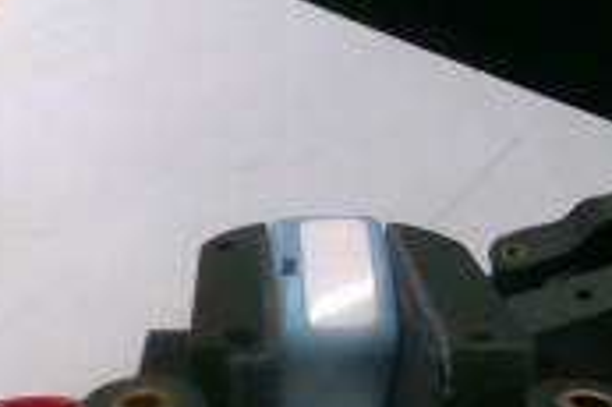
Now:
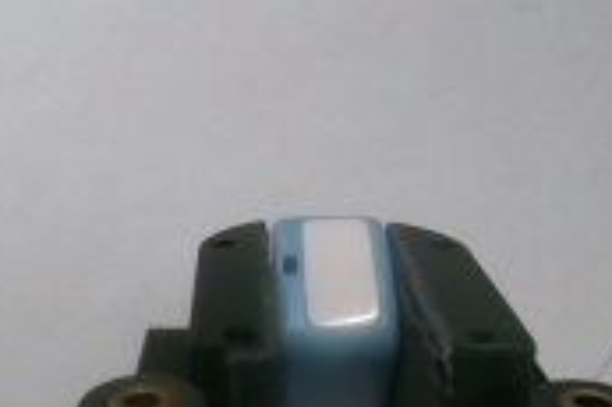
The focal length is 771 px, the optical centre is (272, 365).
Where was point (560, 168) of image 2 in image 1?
hidden
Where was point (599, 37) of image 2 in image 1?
[303, 189]
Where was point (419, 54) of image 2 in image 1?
[159, 204]
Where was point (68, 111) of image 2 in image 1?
out of view
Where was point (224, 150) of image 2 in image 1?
out of view
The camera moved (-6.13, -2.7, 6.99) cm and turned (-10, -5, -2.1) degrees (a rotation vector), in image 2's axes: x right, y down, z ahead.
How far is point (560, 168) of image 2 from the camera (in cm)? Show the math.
In image 1: hidden, so can't triangulate
Estimated depth ≈ 21.2 cm
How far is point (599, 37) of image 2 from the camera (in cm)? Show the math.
In image 1: (303, 189)
Lens distortion: small
Without the rotation = (303, 189) rotated by (10, 5, 2.1) degrees = (384, 40)
Shift in x = 384 - 599 = -215 px
Pixels from centre = 384 - 272 = 112 px
Depth = (focal length × move right - pixels from centre × move ahead) / shift = (771 × (-6.13) - 112 × 6.99) / (-215) = (-4726.23 - 782.88) / (-215) = -5509.11 / (-215) = 25.6 cm
